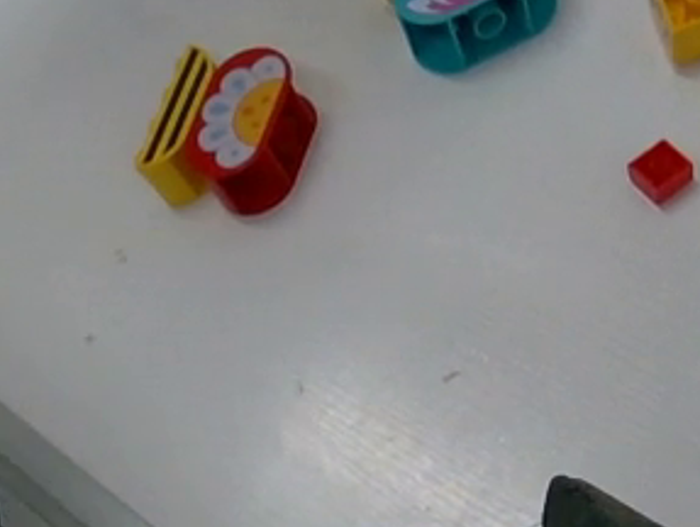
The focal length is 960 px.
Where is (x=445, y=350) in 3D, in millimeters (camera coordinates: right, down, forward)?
(34, 32, 351)

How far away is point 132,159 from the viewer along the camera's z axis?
0.449 meters

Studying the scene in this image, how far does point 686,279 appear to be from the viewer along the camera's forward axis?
1.099 feet

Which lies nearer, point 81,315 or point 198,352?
point 198,352

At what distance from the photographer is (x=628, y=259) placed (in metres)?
0.346

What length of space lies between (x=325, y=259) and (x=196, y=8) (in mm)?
168

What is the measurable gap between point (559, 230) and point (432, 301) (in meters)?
0.053

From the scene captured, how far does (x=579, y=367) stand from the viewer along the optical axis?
33.2cm

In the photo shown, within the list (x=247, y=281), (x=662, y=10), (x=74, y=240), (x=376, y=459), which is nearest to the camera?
(x=376, y=459)

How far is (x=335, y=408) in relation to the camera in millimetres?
354

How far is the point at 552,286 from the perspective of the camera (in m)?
0.350

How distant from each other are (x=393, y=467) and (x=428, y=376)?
0.036 m

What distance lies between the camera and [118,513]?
0.367 metres

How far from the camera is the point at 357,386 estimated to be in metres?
0.356

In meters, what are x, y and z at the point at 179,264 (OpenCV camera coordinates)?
(-0.073, 0.001, 0.411)

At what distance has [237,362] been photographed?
37.7 cm

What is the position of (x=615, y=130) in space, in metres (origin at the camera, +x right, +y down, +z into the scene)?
(0.099, -0.049, 0.372)

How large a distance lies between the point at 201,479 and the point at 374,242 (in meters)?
0.115

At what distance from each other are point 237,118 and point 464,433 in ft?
0.520

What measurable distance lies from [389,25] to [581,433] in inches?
8.11

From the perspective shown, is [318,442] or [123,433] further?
[123,433]

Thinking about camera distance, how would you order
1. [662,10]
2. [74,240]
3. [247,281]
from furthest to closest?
[74,240] > [247,281] > [662,10]

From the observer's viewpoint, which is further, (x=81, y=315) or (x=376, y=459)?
(x=81, y=315)
